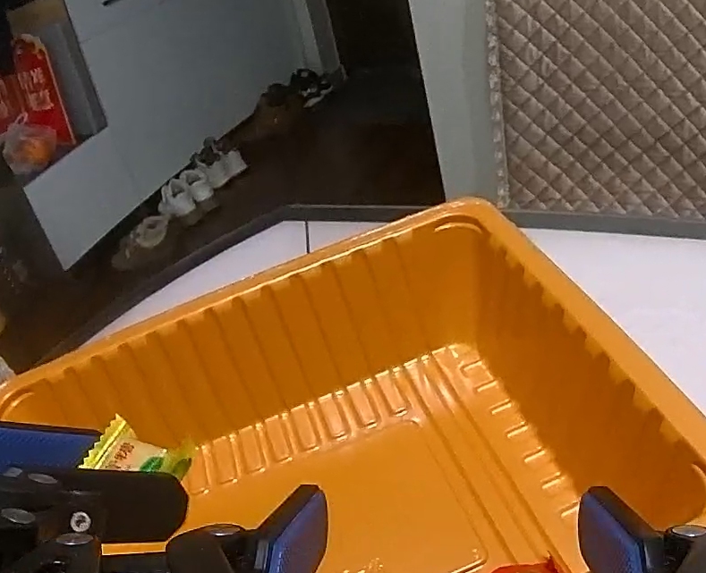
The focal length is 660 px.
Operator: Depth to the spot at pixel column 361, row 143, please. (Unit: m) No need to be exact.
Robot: 2.46
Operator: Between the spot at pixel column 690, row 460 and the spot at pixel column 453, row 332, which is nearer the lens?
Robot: spot at pixel column 690, row 460
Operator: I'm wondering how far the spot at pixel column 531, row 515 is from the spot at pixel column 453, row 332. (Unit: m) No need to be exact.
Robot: 0.11
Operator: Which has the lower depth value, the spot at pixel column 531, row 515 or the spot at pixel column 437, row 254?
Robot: spot at pixel column 531, row 515
